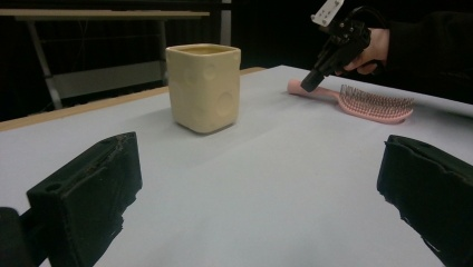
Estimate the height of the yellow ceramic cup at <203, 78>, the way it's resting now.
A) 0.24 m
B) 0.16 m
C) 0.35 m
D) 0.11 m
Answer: D) 0.11 m
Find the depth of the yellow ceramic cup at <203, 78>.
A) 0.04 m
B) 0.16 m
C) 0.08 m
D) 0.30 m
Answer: D) 0.30 m
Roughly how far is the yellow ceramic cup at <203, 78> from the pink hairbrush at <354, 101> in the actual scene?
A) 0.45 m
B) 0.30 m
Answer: B) 0.30 m
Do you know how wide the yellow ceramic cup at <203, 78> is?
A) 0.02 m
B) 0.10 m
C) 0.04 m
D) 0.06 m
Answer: B) 0.10 m
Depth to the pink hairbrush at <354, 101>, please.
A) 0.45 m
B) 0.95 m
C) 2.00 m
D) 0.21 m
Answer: A) 0.45 m
